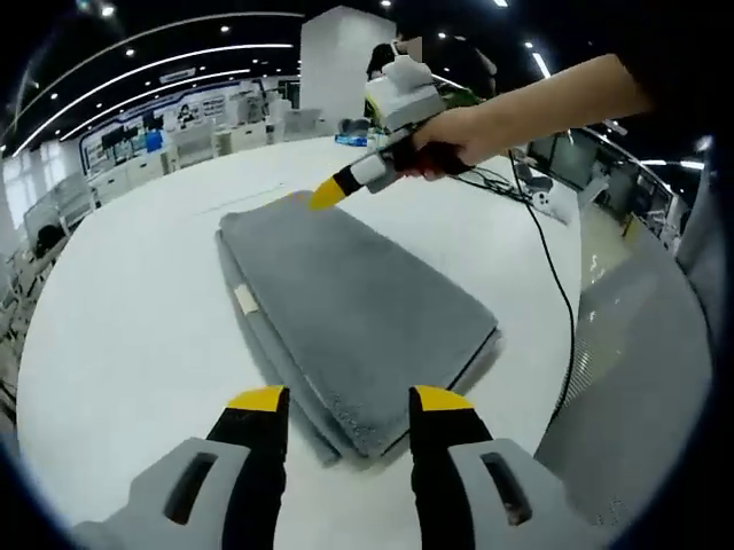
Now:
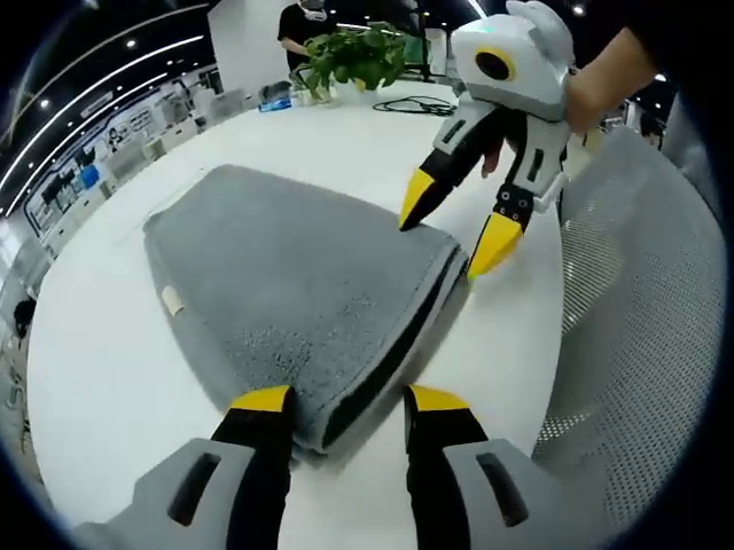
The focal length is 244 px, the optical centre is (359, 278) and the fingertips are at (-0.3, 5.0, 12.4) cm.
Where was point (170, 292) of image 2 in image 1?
[245, 291]
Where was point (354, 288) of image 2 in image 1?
[411, 339]
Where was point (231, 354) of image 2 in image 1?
[295, 366]
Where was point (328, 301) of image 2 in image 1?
[394, 342]
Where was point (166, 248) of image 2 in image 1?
[243, 249]
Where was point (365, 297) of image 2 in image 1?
[418, 348]
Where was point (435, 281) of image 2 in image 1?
[475, 352]
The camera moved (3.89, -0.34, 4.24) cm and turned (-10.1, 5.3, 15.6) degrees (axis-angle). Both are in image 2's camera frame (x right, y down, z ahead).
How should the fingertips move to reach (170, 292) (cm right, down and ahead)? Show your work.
Match in image 1: (245, 291)
Lens distortion: too large to triangulate
Depth: about 17.5 cm
Right of the camera: about -17.5 cm
Down from the camera: about 1.3 cm
Offset = (right, down, depth) - fingertips = (-17.5, 1.3, 17.5) - (-0.3, 5.0, 12.4) = (-17.2, -3.7, 5.1) cm
Between the fingers? no
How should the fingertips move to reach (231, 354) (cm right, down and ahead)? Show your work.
Match in image 1: (295, 366)
Lens distortion: too large to triangulate
Depth: about 13.4 cm
Right of the camera: about -8.1 cm
Down from the camera: about 4.8 cm
Offset = (right, down, depth) - fingertips = (-8.1, 4.8, 13.4) - (-0.3, 5.0, 12.4) = (-7.8, -0.2, 1.0) cm
Between the fingers? no
